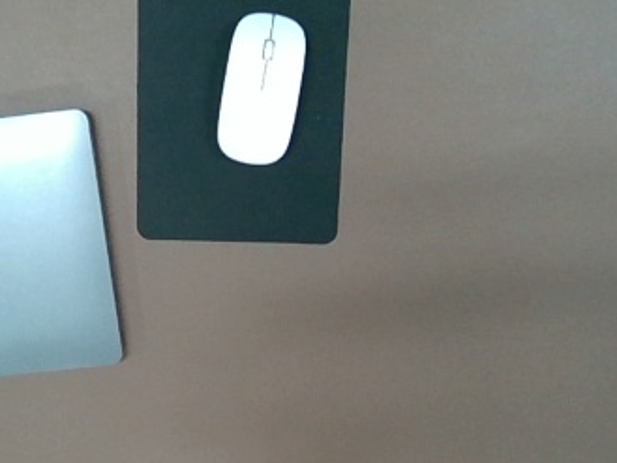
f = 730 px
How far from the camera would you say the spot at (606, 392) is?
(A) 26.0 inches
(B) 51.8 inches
(A)
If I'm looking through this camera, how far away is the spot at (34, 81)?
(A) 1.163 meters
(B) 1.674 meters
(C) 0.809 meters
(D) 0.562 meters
(D)
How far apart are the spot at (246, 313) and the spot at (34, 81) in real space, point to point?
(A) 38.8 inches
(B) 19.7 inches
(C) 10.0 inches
(C)
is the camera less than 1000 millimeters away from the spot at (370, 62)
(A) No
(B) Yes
(B)
